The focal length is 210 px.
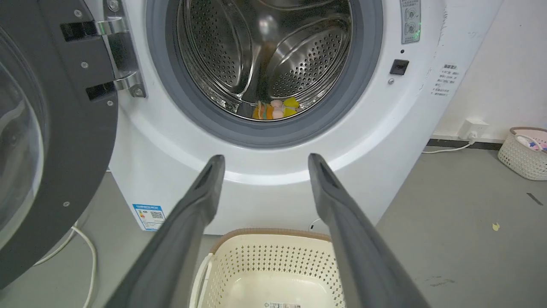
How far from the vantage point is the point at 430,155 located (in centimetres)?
95.9

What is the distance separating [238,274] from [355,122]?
432 mm

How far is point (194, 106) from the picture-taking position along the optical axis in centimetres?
36.1

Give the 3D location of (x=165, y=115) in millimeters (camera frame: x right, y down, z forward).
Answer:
(-189, -59, 374)

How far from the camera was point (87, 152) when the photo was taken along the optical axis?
289 millimetres

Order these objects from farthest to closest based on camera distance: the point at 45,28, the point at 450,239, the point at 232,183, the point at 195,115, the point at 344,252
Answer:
the point at 450,239, the point at 232,183, the point at 195,115, the point at 45,28, the point at 344,252

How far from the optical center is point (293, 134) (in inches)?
15.33

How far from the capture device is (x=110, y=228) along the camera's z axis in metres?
0.589

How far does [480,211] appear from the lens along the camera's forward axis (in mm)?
708

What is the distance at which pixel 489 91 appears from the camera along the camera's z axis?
0.860 m

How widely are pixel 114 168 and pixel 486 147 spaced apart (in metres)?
1.569

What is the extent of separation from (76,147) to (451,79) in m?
0.546

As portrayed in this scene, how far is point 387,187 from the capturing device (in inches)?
17.18

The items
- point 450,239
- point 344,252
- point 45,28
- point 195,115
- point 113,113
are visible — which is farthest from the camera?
point 450,239

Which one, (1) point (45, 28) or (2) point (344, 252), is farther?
(1) point (45, 28)

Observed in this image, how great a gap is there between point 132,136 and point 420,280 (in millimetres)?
751

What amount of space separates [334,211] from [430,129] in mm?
379

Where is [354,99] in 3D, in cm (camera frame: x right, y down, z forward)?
(14.2, -8.3, 34.6)

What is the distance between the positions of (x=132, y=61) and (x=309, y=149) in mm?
331

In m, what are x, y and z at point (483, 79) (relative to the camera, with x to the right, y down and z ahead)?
(0.908, -0.294, 0.831)

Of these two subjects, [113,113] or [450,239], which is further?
[450,239]

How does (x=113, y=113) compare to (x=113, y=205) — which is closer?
(x=113, y=113)

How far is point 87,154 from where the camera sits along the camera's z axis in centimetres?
28.9
